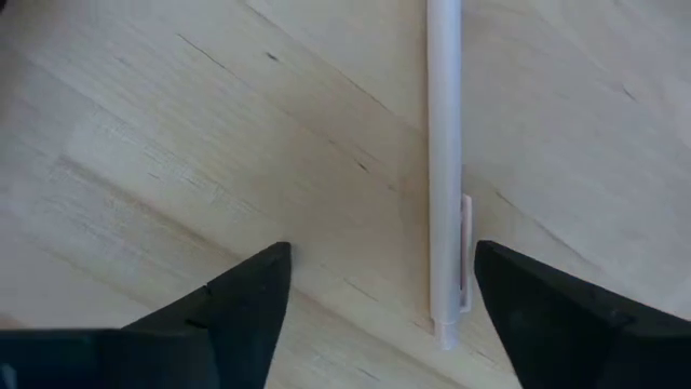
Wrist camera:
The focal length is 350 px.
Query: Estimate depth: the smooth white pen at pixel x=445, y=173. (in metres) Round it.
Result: Roughly 0.10 metres.
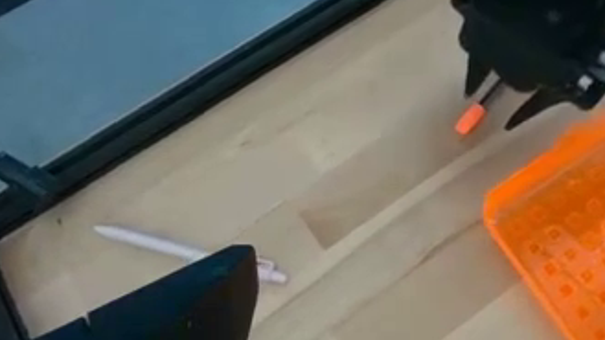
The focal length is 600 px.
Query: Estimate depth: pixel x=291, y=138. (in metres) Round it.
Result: Roughly 0.45 metres.
